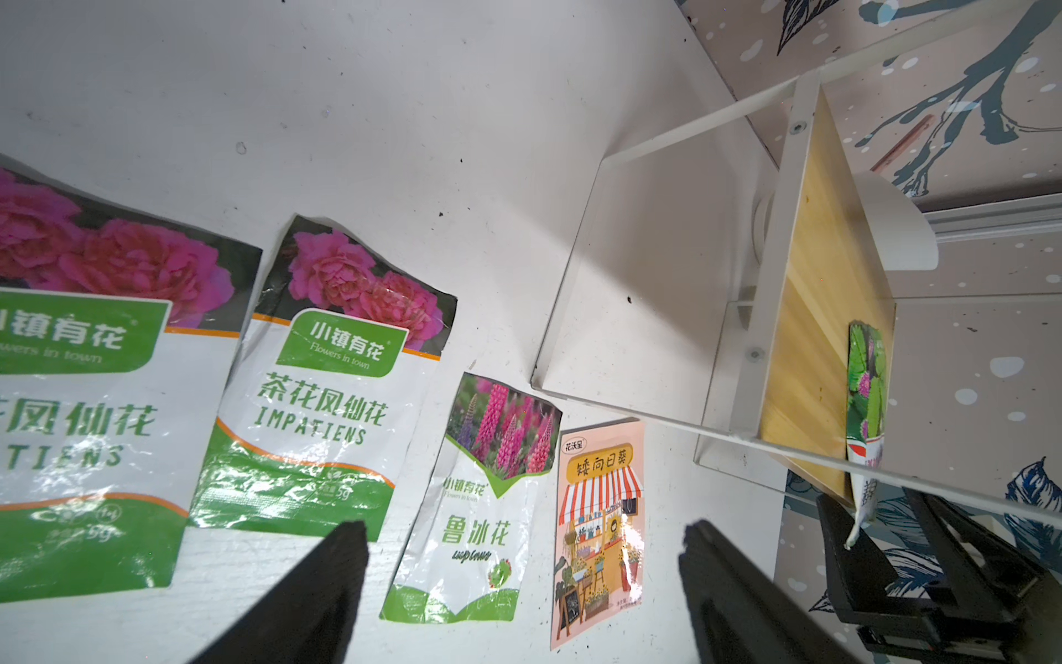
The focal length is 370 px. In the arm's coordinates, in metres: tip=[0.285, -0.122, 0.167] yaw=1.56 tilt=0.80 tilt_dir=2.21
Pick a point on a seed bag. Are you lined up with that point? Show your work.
Seed bag: pixel (348, 330)
Going straight down, the gripper lands at: (355, 416)
Gap right in the picture ~ -0.003 m
Gap up in the picture ~ 0.046 m
Picture right, in the arm's axes = (cos(yaw), sin(yaw)) = (cos(1.56), sin(1.56)) = (0.011, 1.000)
Picture up, in the arm's axes = (-sin(yaw), cos(yaw)) = (-1.000, 0.011)
Move = gap right * picture right + gap up * picture up = -0.003 * (0.011, 1.000) + 0.046 * (-1.000, 0.011) = (-0.046, -0.002) m
Target = tip + move = (0.285, -0.122) + (-0.046, -0.002) = (0.239, -0.124) m
Distance to move = sqrt((-0.046)**2 + (-0.002)**2) = 0.046 m
Lined up (within 0.02 m)? 0.046 >= 0.02, so no
